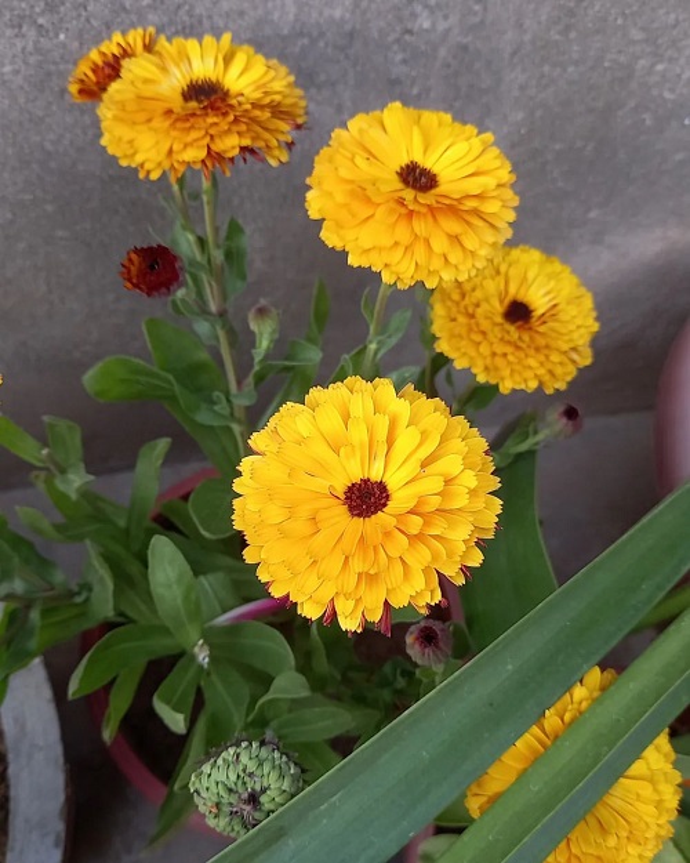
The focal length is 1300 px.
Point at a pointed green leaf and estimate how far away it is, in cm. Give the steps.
Pixel: (145, 488)
Opposite edges: (131, 547), (160, 438)
Apparent size = √((160 − 131)² + (547 − 438)²) = 113 px
Physical size ≈ 4.1 cm
Distance = focal length × physical size / apparent size = 1300 × 4.1 / 113 = 47.2 cm
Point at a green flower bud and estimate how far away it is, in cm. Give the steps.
Pixel: (244, 784)
Opposite edges: (199, 808), (293, 761)
Apparent size = √((293 − 199)² + (808 − 761)²) = 105 px
Physical size ≈ 2.9 cm
Distance = focal length × physical size / apparent size = 1300 × 2.9 / 105 = 35.9 cm
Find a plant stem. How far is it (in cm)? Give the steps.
Pixel: (213, 287)
Opposite edges: (204, 177), (243, 450)
Apparent size = √((243 − 204)² + (450 − 177)²) = 276 px
Physical size ≈ 8.9 cm
Distance = focal length × physical size / apparent size = 1300 × 8.9 / 276 = 41.9 cm
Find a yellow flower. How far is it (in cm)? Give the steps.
Pixel: (363, 501)
Opposite edges: (239, 529), (490, 468)
Apparent size = √((490 − 239)² + (529 − 468)²) = 258 px
Physical size ≈ 6.5 cm
Distance = focal length × physical size / apparent size = 1300 × 6.5 / 258 = 32.8 cm
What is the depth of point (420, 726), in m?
0.322
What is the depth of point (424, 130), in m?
0.373
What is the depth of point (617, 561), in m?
0.349
